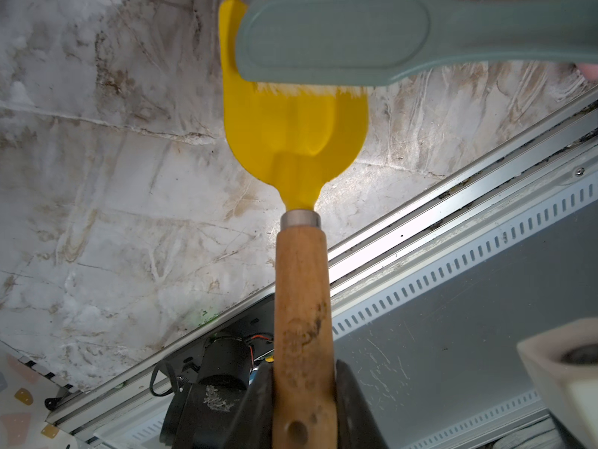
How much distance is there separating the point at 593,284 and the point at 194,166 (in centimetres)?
57.1

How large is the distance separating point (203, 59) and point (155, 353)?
0.347 m

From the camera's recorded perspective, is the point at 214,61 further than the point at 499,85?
No

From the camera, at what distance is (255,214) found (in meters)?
0.285

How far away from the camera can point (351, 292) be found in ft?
1.091

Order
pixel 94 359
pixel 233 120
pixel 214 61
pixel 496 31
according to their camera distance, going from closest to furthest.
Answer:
pixel 496 31 < pixel 233 120 < pixel 214 61 < pixel 94 359

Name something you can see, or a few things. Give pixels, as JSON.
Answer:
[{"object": "hand trowel", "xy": [301, 264]}, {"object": "brush", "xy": [338, 43]}]

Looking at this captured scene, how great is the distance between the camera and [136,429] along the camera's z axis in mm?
398

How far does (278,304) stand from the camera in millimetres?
88

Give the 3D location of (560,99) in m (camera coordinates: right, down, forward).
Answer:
(0.274, -0.122, 0.261)

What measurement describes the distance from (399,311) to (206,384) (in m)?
0.266

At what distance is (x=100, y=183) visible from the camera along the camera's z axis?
26.1cm

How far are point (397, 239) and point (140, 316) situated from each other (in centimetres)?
33.9

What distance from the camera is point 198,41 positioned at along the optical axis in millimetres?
222

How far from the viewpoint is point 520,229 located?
1.038 ft

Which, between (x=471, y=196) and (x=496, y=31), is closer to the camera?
(x=496, y=31)

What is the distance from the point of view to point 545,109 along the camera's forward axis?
26.4cm

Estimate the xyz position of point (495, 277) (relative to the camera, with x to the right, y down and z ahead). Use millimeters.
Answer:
(274, 70, 342)
